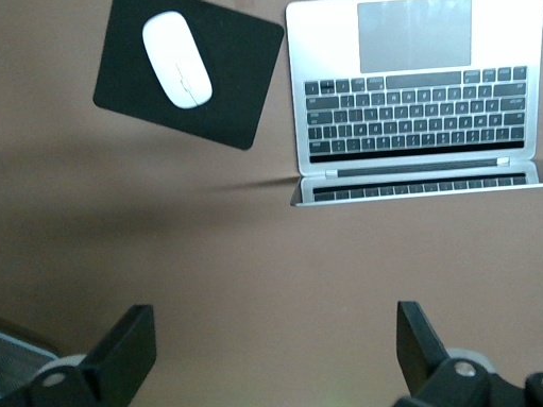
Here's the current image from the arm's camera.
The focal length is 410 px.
<question>How far left or right of the fingertips is the white mouse (centimeters)? Round it.</question>
<answer>left 14</answer>
<question>The laptop sideways from the fingers: how far (centimeters)? Round it.</question>
<answer>right 15</answer>
<question>What's the z-distance of the laptop from the camera (centimeters)? Round it.</question>
<answer>50</answer>
<question>If the gripper moves 60 centimeters in the direction it points, is it still short of the white mouse, or not?</question>
<answer>Nope</answer>
